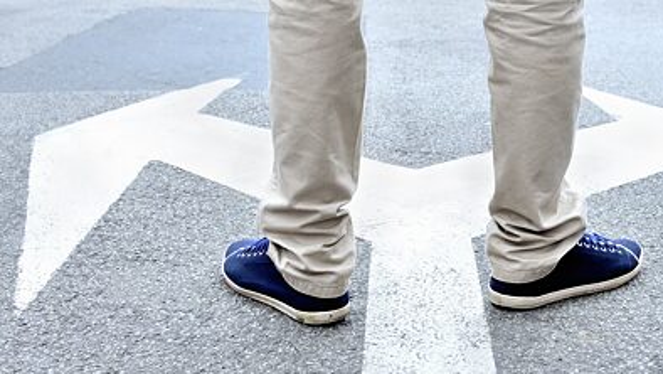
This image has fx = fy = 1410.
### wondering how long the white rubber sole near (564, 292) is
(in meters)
0.25 m.

